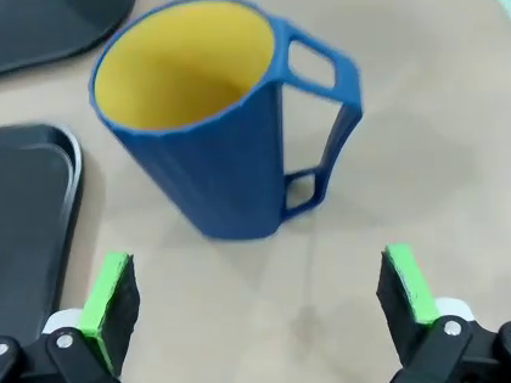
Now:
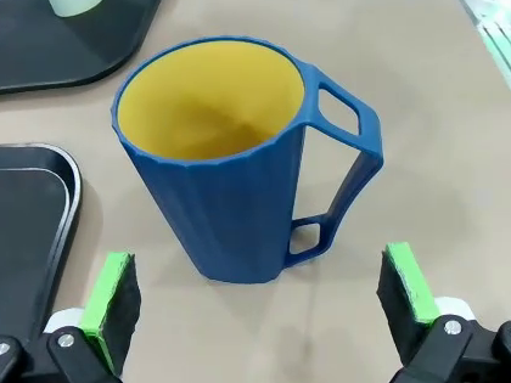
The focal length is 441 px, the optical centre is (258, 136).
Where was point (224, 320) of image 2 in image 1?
[226, 280]
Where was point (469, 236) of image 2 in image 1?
[470, 180]
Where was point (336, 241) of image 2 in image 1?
[330, 191]
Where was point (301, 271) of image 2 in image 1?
[298, 224]
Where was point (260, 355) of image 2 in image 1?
[263, 313]
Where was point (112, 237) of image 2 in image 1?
[115, 206]
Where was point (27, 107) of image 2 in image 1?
[25, 85]
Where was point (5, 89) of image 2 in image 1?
[3, 70]
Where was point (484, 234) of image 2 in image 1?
[487, 177]
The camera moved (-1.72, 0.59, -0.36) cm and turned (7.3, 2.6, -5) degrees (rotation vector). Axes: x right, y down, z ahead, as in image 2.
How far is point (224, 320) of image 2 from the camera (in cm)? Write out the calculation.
In image 1: (226, 280)
Lens distortion: too large to triangulate
Depth ≈ 22.0 cm
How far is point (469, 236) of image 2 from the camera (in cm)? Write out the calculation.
In image 1: (470, 180)
Lens distortion: too large to triangulate
Depth ≈ 24.0 cm
